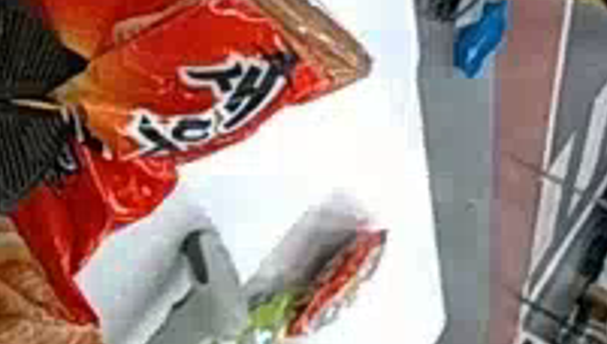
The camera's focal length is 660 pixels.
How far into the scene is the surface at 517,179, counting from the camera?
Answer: ~489.2 centimeters.
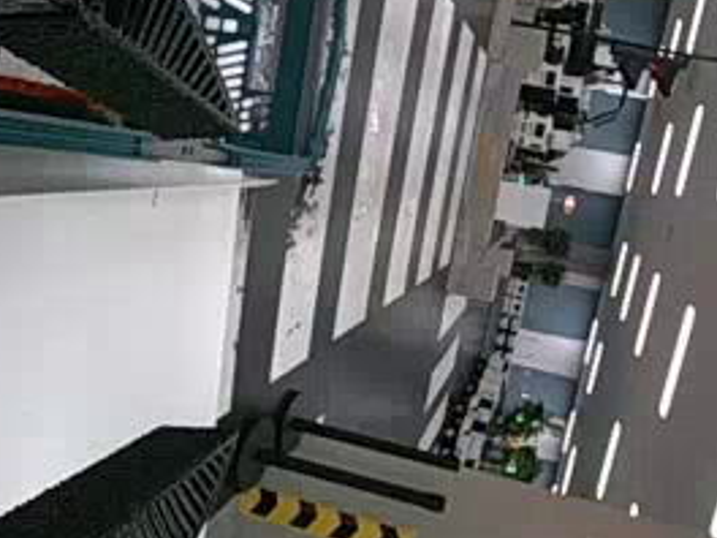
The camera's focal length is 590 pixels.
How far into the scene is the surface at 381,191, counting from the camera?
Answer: ~366.8 centimeters.
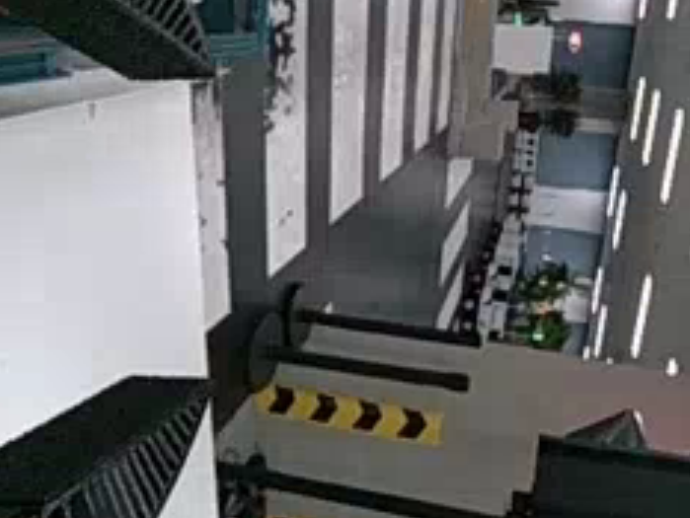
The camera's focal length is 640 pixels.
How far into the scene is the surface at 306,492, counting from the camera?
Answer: ~189.3 centimeters.
